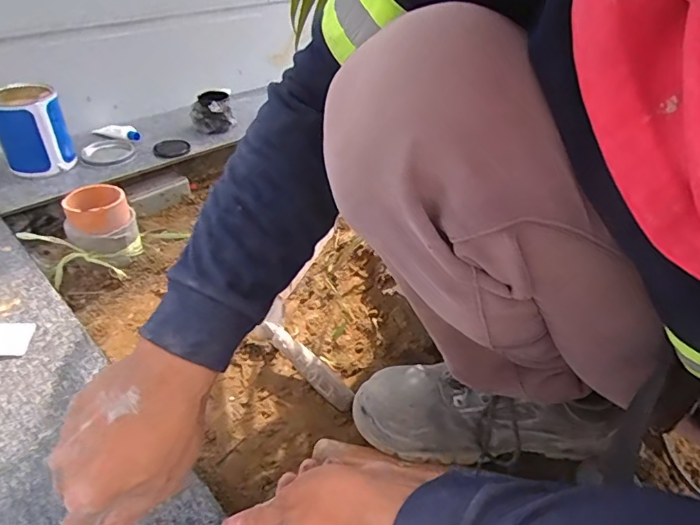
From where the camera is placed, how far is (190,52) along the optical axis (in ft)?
3.398

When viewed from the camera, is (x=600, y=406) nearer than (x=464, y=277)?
No

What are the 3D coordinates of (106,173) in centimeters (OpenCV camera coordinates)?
(-41.5, -15.1, 82.7)

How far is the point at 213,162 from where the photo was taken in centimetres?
101.8

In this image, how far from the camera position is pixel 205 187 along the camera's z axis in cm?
101.3

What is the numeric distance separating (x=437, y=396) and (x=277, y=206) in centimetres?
28.6

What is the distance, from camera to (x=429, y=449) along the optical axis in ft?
1.633

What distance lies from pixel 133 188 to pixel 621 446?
832 millimetres

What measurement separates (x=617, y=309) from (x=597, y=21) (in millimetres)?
182

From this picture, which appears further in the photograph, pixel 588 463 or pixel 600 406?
pixel 588 463

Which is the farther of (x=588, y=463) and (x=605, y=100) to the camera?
(x=588, y=463)

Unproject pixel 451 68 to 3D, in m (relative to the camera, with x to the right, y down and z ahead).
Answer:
(0.043, -0.082, 0.205)

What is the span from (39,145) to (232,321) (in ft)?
2.297

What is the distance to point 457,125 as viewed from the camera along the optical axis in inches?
8.22

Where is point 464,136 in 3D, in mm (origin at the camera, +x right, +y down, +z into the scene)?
(49, -54, 210)

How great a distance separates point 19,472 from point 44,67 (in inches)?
29.74

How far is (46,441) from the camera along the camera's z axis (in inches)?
17.12

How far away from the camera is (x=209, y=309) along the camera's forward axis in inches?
11.81

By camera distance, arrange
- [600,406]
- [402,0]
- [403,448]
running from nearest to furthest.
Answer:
1. [402,0]
2. [600,406]
3. [403,448]

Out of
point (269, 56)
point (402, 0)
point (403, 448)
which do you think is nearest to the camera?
point (402, 0)

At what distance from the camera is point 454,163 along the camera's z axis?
0.703 ft

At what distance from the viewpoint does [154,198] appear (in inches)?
35.01

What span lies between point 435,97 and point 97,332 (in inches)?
24.59
